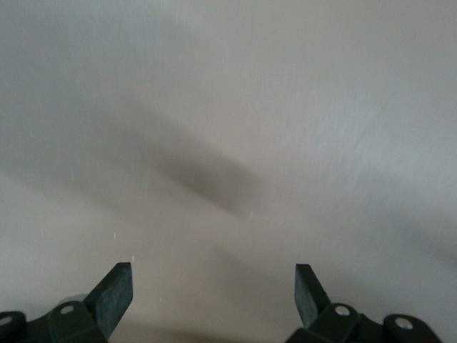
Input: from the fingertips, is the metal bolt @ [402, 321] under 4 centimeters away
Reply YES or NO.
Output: NO.
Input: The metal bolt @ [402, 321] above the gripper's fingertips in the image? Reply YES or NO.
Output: NO.
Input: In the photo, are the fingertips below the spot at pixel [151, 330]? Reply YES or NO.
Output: NO.
